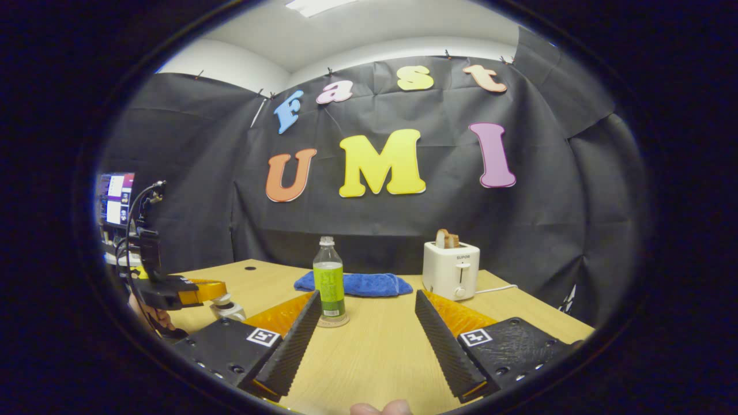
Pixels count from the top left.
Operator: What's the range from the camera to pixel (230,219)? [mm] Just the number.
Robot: 948
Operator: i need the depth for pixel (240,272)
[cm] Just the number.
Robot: 61.2
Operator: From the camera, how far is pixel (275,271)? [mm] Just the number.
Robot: 689
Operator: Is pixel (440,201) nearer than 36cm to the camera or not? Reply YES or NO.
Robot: NO
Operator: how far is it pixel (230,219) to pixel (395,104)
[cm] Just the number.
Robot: 124.3
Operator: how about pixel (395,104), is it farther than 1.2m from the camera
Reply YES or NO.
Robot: NO
